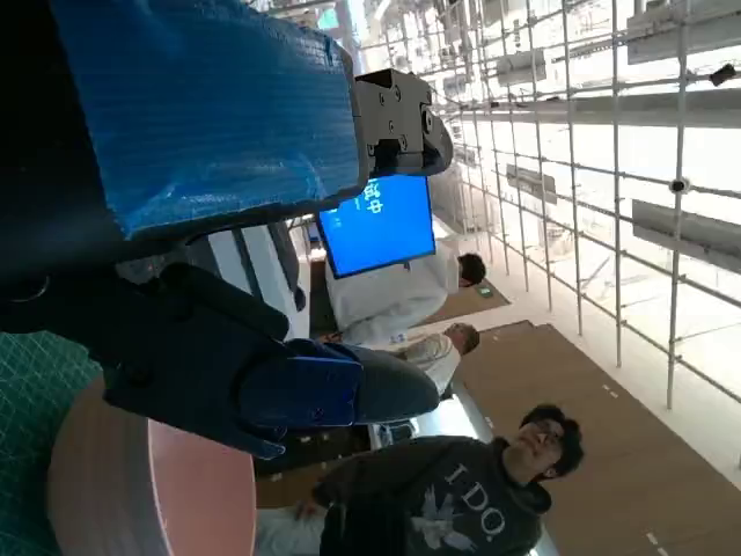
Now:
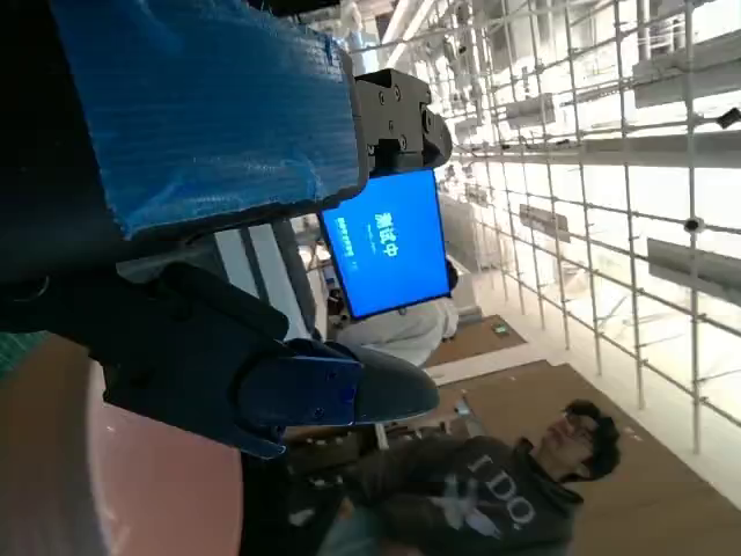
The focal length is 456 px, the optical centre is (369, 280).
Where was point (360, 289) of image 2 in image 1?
[344, 248]
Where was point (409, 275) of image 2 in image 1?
[394, 232]
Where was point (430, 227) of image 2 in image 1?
[415, 183]
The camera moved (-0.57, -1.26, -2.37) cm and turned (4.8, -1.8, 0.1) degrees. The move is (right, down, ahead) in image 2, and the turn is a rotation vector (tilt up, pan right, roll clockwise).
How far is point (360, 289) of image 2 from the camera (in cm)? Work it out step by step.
Same point in image 1: (344, 248)
Lens distortion: small
Without the rotation = (344, 248) rotated by (-4.8, 1.8, -0.1) degrees = (358, 286)
Disparity in y = 286 − 289 = -3 px, too small to triangulate
Depth by eye ≈ 138.4 cm
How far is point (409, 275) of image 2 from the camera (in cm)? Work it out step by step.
Same point in image 1: (394, 232)
Lens distortion: small
Without the rotation = (394, 232) rotated by (-4.8, 1.8, -0.1) degrees = (408, 270)
Disparity in y = 270 − 275 = -5 px, too small to triangulate
Depth by eye ≈ 140.9 cm
